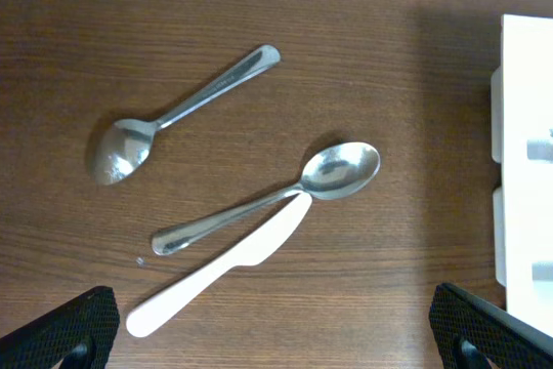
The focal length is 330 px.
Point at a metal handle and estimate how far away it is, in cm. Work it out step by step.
Position in the image: (262, 57)
Opposite edges: (157, 129), (277, 49)
Apparent size = sqrt((277 - 157)**2 + (129 - 49)**2) = 144 px
Actual size ~ 12.3 cm
Depth = focal length * actual size / apparent size = 330 * 12.3 / 144 = 28.2 cm
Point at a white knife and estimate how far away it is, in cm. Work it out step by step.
Position in the image: (156, 311)
Opposite edges: (129, 332), (308, 209)
Apparent size = sqrt((308 - 129)**2 + (332 - 209)**2) = 217 px
Actual size ~ 17.0 cm
Depth = focal length * actual size / apparent size = 330 * 17.0 / 217 = 25.9 cm
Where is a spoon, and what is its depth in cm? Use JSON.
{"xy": [126, 142], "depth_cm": 26.0}
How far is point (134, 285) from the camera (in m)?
0.262
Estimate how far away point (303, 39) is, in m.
0.294
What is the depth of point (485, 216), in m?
0.285
